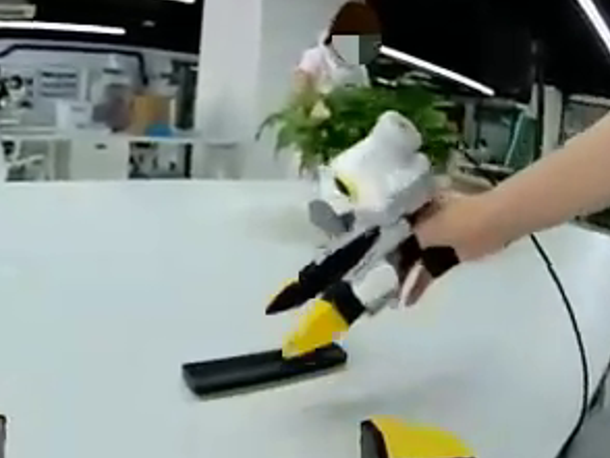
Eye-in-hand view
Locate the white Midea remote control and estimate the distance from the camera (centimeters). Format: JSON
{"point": null, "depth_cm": null}

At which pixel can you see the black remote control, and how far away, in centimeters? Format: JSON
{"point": [264, 369], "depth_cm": 36}

